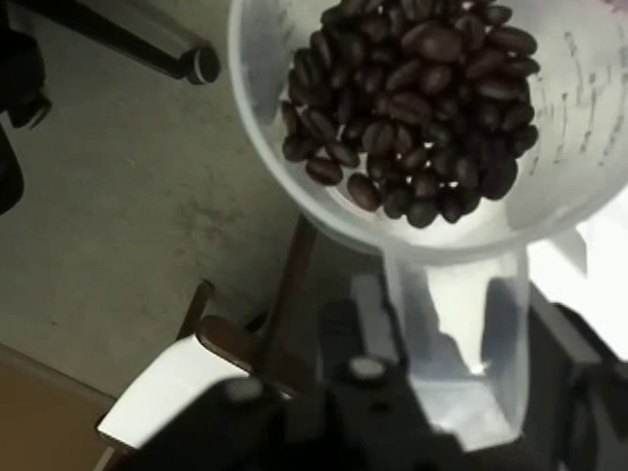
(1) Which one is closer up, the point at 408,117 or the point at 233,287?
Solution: point at 408,117
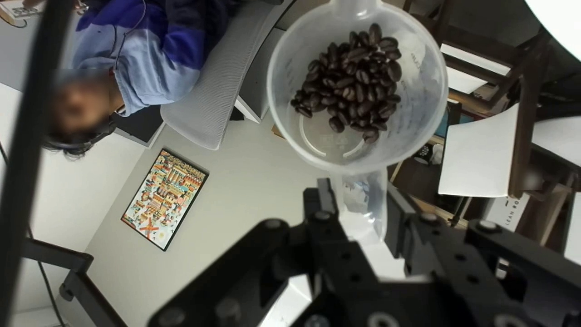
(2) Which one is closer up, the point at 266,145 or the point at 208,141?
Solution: point at 208,141
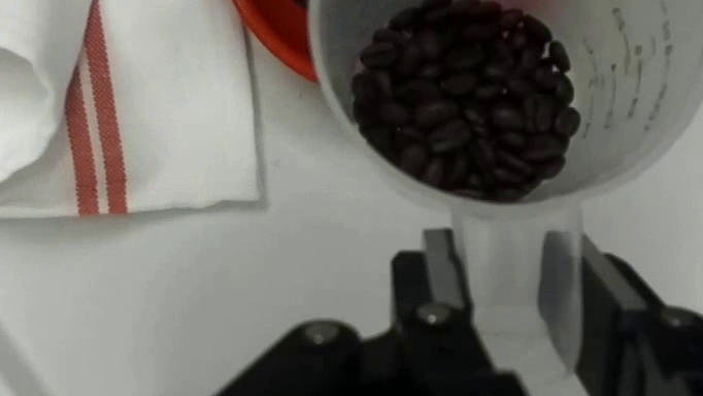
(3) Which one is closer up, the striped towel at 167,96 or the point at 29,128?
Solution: point at 29,128
